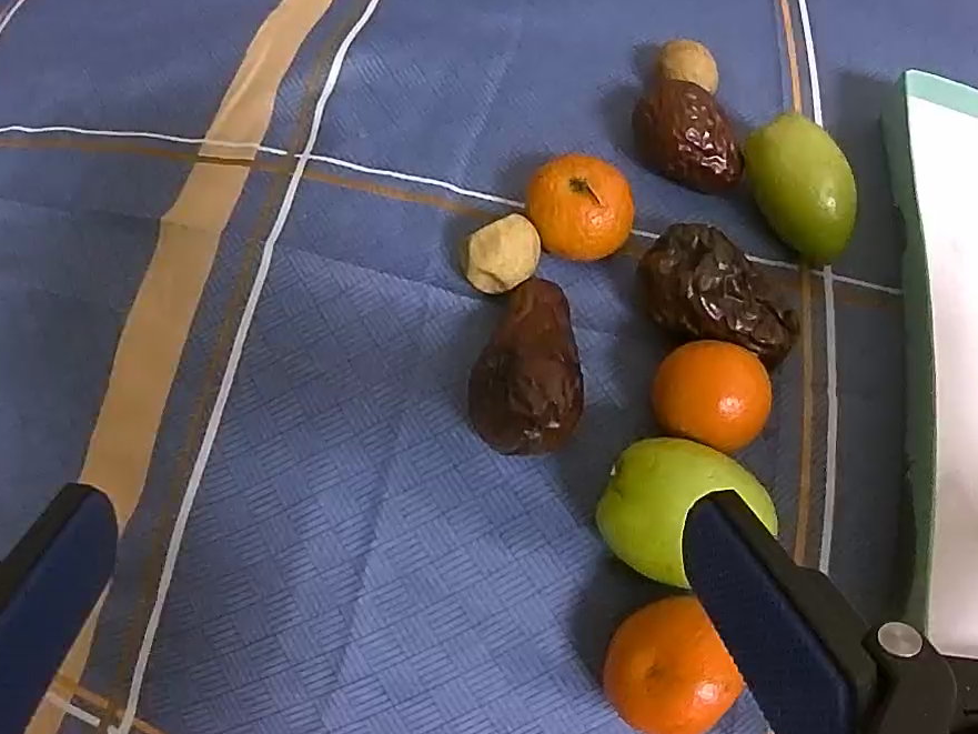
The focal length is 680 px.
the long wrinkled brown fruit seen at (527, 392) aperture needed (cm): 2.9
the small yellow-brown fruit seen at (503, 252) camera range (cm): 20.6
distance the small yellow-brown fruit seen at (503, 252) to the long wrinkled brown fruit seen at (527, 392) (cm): 4.9
